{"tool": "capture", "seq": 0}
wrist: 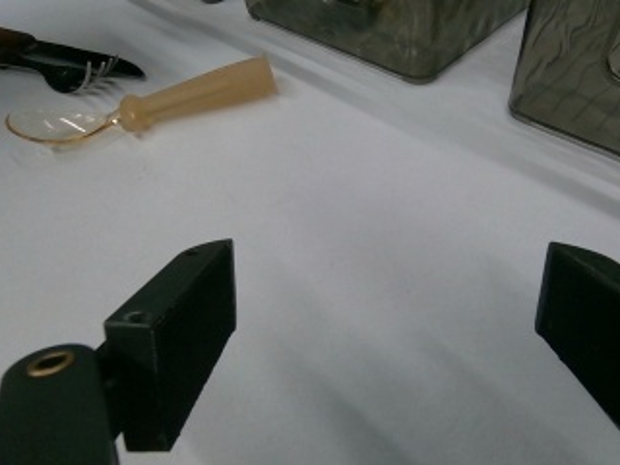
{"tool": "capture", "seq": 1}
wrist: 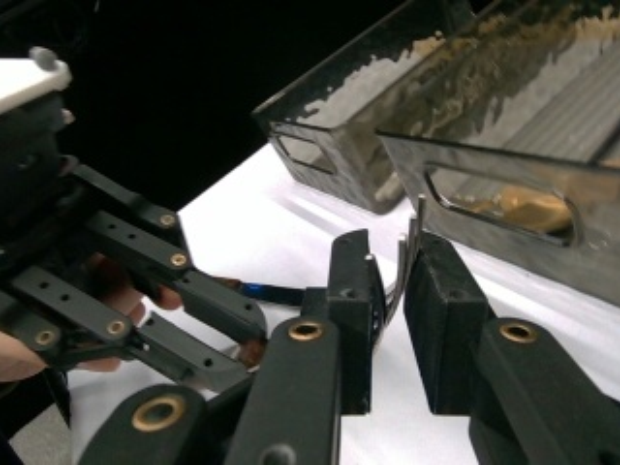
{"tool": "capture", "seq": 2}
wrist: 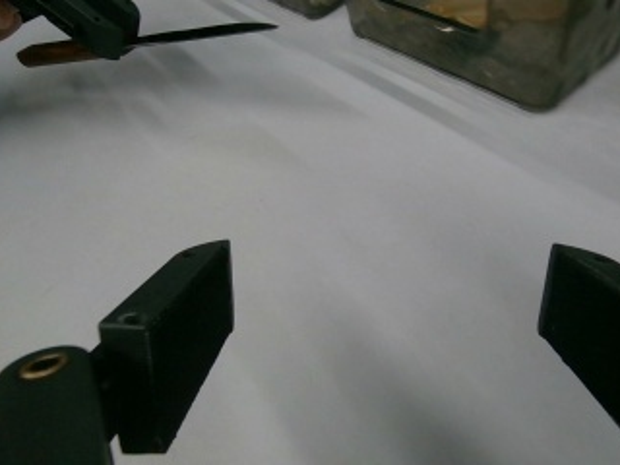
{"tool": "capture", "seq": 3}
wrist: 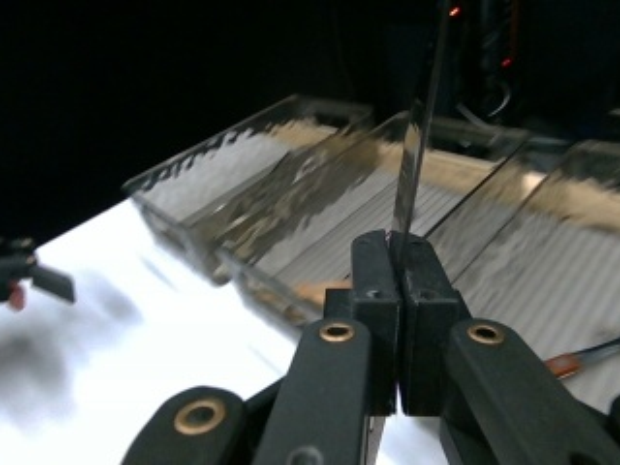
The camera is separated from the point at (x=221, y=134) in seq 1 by one hundred ten centimetres.
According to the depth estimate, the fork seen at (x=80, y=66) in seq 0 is twenty-seven centimetres from the camera.
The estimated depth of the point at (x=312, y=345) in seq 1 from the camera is six centimetres.
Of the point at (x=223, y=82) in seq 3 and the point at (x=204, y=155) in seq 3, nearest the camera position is the point at (x=204, y=155) in seq 3.
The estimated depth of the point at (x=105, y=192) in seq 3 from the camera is one hundred fourteen centimetres.
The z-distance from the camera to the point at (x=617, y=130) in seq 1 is twenty-four centimetres.
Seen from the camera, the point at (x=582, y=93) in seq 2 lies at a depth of nineteen centimetres.
